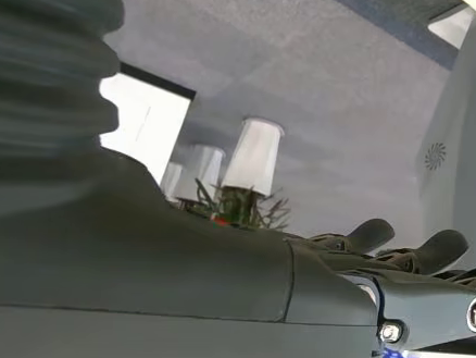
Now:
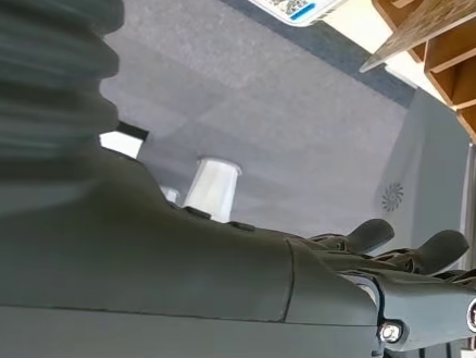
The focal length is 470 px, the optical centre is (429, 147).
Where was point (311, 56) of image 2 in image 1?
[354, 15]
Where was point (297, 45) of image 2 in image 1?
[340, 3]
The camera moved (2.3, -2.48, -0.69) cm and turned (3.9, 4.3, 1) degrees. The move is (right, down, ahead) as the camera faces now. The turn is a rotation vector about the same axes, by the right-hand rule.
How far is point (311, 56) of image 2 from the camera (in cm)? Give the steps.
In image 1: (354, 15)
Lens distortion: small
With the camera's turn undone = (354, 15) rotated by (-3.9, -4.3, -1) degrees = (317, 49)
Disparity in y = 49 - 56 = -7 px, too small to triangulate
Depth by eye ≈ 169.5 cm
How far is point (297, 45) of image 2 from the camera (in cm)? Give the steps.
In image 1: (340, 3)
Lens distortion: small
With the camera's turn undone = (340, 3) rotated by (-3.9, -4.3, -1) degrees = (303, 37)
Disparity in y = 37 - 45 = -8 px, too small to triangulate
Depth by eye ≈ 164.0 cm
